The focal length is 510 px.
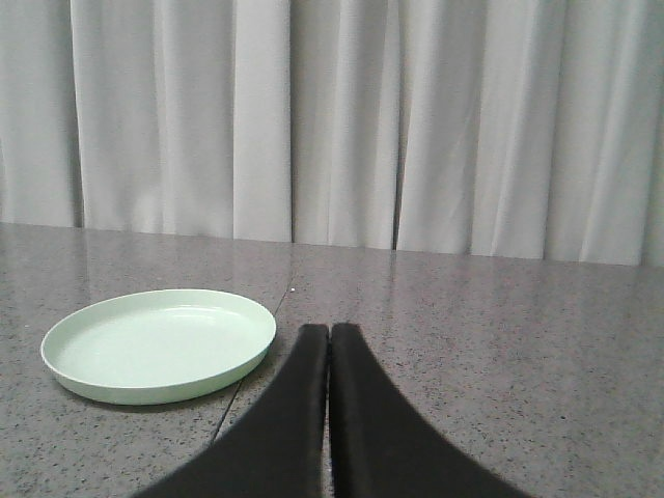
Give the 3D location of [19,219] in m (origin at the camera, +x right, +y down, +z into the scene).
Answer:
(-0.510, -0.019, 0.846)

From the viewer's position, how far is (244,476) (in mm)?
61

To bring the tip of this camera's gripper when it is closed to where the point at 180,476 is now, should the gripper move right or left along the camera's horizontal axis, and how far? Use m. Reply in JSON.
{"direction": "left", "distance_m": 0.018}

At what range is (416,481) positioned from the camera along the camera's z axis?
61 millimetres

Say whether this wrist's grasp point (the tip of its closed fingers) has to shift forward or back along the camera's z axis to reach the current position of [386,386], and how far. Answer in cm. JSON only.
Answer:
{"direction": "back", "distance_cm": 3.2}

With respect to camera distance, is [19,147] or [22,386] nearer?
[22,386]

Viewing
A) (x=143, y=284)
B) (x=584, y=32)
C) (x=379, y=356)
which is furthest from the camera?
(x=584, y=32)

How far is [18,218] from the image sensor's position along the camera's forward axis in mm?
846

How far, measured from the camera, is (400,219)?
2.598 feet

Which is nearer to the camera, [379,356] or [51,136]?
[379,356]

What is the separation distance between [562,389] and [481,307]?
17.1 cm

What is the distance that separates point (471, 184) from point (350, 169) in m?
0.189

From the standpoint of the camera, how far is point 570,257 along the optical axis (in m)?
0.794

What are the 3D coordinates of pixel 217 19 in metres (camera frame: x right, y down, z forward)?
(-0.165, -0.306, 0.746)

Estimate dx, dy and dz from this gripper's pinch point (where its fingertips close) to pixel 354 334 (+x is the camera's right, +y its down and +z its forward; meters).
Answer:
(0.005, -0.008, -0.010)

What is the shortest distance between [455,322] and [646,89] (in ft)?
1.514

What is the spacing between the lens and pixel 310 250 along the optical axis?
30.29 inches

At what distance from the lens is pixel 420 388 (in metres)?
0.403

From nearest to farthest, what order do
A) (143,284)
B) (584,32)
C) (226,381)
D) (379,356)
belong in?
(226,381)
(379,356)
(143,284)
(584,32)

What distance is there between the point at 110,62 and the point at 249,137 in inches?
9.17

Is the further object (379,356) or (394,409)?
(379,356)

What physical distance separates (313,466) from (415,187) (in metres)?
0.731

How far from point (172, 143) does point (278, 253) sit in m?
0.236

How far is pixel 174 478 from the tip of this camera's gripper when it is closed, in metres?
0.062

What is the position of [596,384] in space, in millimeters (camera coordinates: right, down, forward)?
(215, 125, 422)

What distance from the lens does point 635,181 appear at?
75.0 centimetres

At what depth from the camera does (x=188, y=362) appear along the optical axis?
16.76 inches
